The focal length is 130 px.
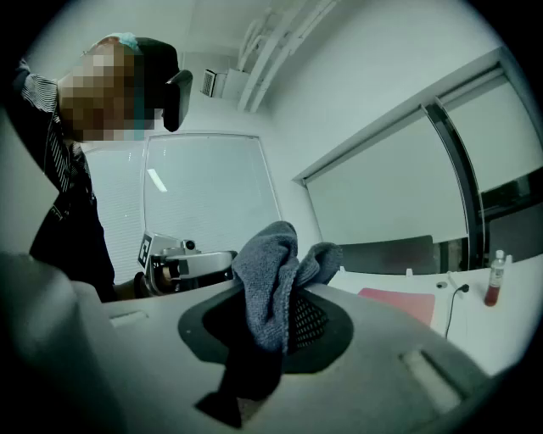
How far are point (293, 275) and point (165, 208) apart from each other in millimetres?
1145

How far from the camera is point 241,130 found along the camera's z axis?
1.27 metres

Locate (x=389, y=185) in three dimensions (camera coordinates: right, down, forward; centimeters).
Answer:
(80.6, -20.8, 69.0)

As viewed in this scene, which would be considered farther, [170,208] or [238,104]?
[238,104]

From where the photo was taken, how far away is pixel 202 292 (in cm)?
7.2

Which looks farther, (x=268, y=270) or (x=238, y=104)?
(x=238, y=104)

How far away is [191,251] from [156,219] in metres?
0.96

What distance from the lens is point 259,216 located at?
115.1 centimetres

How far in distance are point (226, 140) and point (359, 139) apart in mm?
1205

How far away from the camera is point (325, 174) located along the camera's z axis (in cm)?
113.7

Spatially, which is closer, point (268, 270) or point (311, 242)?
point (268, 270)

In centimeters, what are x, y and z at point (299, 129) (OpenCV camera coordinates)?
(28.5, -85.8, 112.6)

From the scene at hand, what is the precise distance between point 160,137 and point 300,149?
4.595ft

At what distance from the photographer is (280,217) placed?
3.995 feet

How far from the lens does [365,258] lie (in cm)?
76.9

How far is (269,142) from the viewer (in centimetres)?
136.1

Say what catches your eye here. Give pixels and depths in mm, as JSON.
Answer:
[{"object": "cloth", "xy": [270, 279], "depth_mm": 85}]

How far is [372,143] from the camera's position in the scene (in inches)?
28.46
